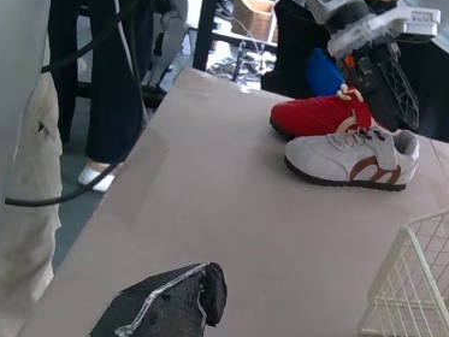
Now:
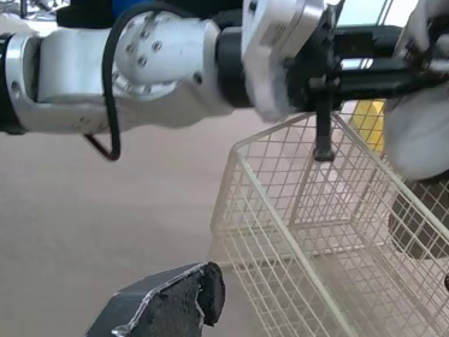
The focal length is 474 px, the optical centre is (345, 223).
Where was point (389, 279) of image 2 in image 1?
out of view
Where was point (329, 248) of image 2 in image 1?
out of view
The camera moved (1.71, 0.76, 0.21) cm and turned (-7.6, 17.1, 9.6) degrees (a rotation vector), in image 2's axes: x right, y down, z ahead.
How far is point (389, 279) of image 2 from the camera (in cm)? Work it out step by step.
In image 1: out of view, so can't triangulate
Depth ≈ 43.6 cm
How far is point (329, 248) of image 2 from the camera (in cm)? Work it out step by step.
In image 1: out of view, so can't triangulate
Depth ≈ 43.7 cm
